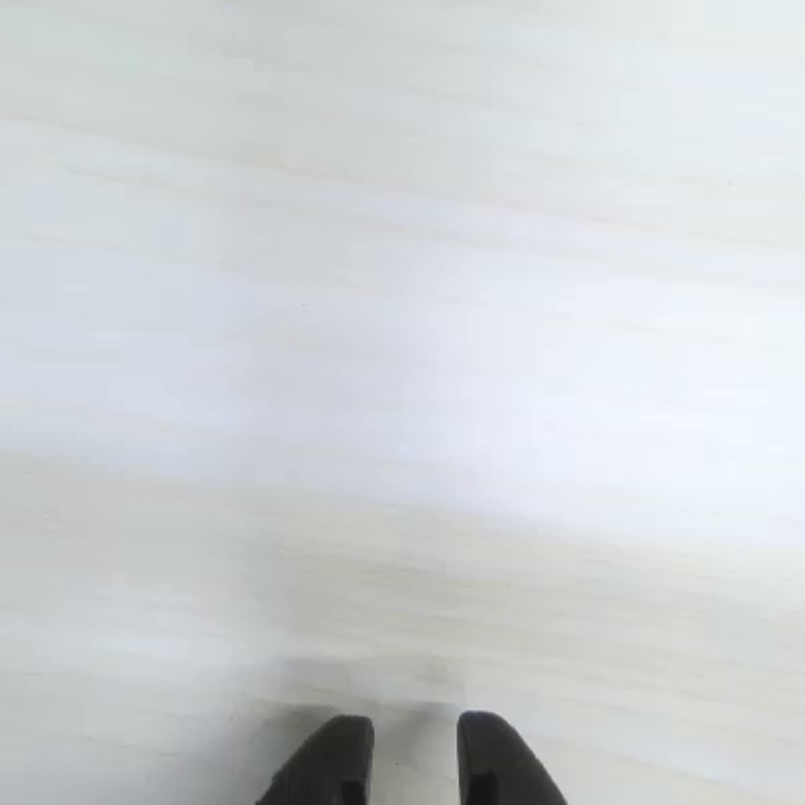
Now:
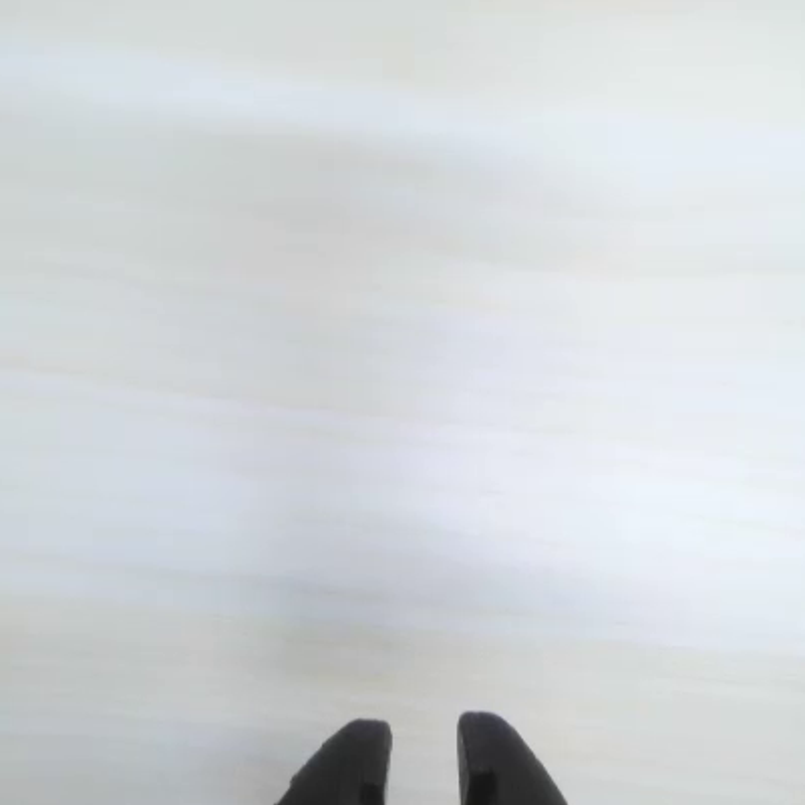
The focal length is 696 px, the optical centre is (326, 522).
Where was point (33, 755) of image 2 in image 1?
[6, 596]
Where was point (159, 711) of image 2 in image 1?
[162, 552]
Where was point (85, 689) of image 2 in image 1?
[69, 520]
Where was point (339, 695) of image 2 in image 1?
[385, 544]
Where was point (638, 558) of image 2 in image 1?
[781, 392]
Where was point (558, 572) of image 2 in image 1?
[675, 405]
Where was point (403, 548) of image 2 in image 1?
[478, 364]
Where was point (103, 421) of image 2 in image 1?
[89, 169]
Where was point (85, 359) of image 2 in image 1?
[64, 79]
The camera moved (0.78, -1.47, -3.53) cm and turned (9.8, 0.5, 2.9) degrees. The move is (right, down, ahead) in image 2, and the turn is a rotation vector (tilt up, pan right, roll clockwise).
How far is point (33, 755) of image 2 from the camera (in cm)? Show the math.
In image 1: (6, 596)
Lens distortion: small
Without the rotation = (6, 596) rotated by (-9.8, -0.5, -2.9) degrees = (-6, 738)
Parallax in x = -6 - 33 = -39 px
Pixels from centre = -6 - 326 = -332 px
Depth = (focal length * move right - pixels from centre * move ahead) / parallax = (696 * 0.78 - (-332) * (-3.53)) / (-39) = (542.88 - 1171.96) / (-39) = -629.08 / (-39) = 16.1 cm
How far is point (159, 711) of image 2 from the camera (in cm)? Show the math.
In image 1: (162, 552)
Lens distortion: small
Without the rotation = (162, 552) rotated by (-9.8, -0.5, -2.9) degrees = (156, 682)
Parallax in y = 682 - 711 = -29 px
Pixels from centre = 682 - 522 = 160 px
Depth = (focal length * move down - pixels from centre * move ahead) / parallax = (696 * (-1.47) - 160 * (-3.53)) / (-29) = (-1023.12 - (-564.8)) / (-29) = -458.32 / (-29) = 15.8 cm
